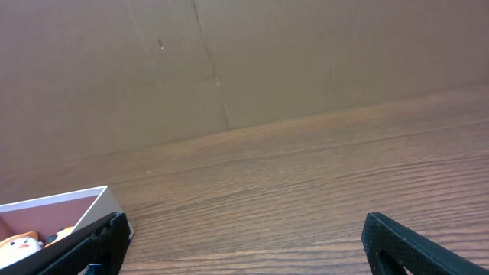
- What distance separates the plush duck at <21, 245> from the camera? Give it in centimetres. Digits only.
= 34.3
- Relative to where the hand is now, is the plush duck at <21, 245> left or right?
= left
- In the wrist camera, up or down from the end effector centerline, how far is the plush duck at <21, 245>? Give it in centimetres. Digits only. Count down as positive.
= +21.0
